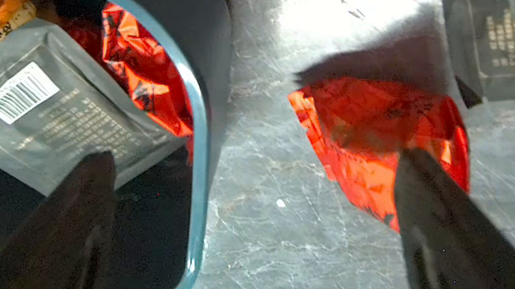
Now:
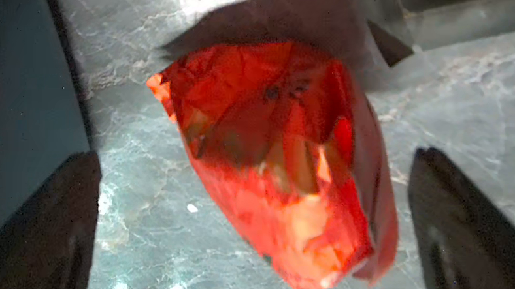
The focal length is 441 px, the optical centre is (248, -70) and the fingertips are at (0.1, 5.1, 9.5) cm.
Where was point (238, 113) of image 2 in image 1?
[370, 122]
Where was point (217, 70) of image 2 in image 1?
[349, 93]
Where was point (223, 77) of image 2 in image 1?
[354, 98]
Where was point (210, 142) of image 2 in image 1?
[353, 138]
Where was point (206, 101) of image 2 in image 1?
[344, 112]
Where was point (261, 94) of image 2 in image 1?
[385, 112]
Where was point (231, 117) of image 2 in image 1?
[364, 124]
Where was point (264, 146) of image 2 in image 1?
[401, 141]
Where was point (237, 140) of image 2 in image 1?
[376, 137]
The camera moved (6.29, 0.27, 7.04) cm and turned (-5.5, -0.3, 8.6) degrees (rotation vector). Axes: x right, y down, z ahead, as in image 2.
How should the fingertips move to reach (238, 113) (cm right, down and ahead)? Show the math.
In image 1: (370, 122)
Lens distortion: small
Without the rotation = (370, 122) rotated by (5.5, 0.3, -8.6) degrees = (392, 54)
Disparity in x = 392 - 238 = 154 px
Pixels from centre = 392 - 248 = 144 px
Depth = (focal length * move right - pixels from centre * move ahead) / disparity = (441 * 6.29 - 144 * 7.04) / 154 = (2773.89 - 1013.76) / 154 = 1760.13 / 154 = 11.4 cm
Right of the camera ~ -0.3 cm
Down from the camera ~ 4.4 cm
From the fingertips = (right, down, depth) - fingertips = (-0.3, 4.4, 11.4) - (0.1, 5.1, 9.5) = (-0.4, -0.7, 1.9) cm
Between the fingers? no
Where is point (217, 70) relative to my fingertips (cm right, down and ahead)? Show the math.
In image 1: (349, 93)
Lens distortion: small
Without the rotation = (349, 93) rotated by (5.5, 0.3, -8.6) degrees = (368, 30)
Disparity in x = 368 - 217 = 151 px
Pixels from centre = 368 - 248 = 120 px
Depth = (focal length * move right - pixels from centre * move ahead) / disparity = (441 * 6.29 - 120 * 7.04) / 151 = (2773.89 - 844.8) / 151 = 1929.09 / 151 = 12.8 cm
Right of the camera ~ -0.9 cm
Down from the camera ~ 3.8 cm
From the fingertips = (right, down, depth) - fingertips = (-0.9, 3.8, 12.8) - (0.1, 5.1, 9.5) = (-1.0, -1.3, 3.3) cm
Between the fingers? no
